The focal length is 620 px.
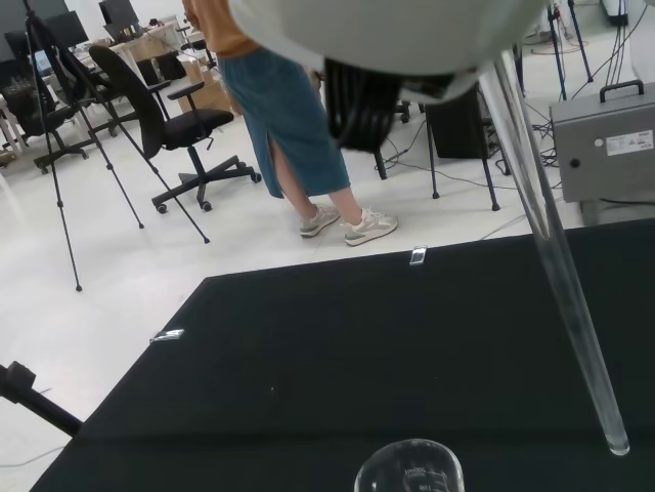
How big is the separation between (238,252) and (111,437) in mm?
2204

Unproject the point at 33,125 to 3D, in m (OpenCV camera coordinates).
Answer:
(-2.874, -1.173, 6.100)

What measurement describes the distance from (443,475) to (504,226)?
6.754 feet

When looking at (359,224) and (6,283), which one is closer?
(359,224)

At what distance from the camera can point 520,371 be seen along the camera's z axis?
0.582 meters

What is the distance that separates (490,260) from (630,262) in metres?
0.155

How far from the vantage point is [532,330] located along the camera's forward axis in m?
0.628

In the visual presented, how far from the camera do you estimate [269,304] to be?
834 mm

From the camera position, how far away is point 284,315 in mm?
799

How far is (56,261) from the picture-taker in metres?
3.473

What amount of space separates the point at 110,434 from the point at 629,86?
2045 mm

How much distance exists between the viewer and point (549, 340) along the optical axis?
60.7 centimetres

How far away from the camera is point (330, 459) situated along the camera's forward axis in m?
0.554

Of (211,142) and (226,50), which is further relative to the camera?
(211,142)

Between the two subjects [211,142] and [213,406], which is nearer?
[213,406]

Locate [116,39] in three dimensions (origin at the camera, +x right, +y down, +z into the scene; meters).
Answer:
(-2.124, -2.055, 6.247)

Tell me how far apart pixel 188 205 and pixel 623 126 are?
2.416 meters

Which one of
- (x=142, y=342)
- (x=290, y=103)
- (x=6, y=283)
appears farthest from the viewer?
(x=6, y=283)

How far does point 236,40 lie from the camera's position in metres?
2.066

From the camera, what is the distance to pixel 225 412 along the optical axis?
656mm

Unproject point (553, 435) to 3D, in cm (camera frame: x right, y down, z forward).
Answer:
(17.8, 15.1, 50.6)

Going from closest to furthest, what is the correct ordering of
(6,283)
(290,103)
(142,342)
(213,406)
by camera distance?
(213,406) < (290,103) < (142,342) < (6,283)

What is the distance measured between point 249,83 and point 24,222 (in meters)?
2.890
